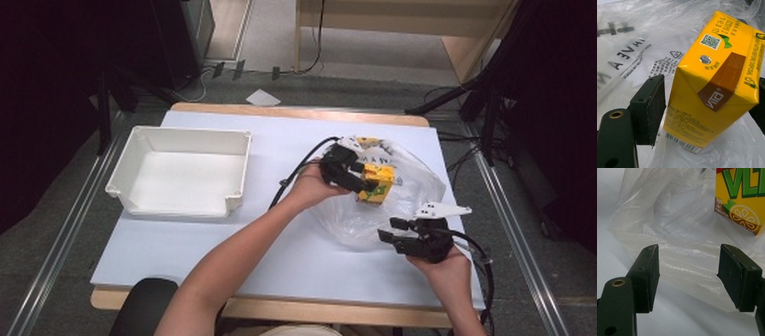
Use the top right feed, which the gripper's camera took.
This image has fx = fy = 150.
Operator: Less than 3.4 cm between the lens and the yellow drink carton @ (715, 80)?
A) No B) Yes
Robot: A
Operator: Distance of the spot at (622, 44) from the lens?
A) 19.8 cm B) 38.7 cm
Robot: A
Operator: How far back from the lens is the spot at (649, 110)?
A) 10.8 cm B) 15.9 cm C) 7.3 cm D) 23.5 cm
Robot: C
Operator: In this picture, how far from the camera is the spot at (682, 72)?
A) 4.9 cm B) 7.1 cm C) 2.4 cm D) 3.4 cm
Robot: B
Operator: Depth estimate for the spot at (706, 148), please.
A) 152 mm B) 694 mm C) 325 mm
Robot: A
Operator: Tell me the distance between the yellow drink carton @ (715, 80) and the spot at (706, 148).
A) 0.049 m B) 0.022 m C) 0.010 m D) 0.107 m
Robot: D
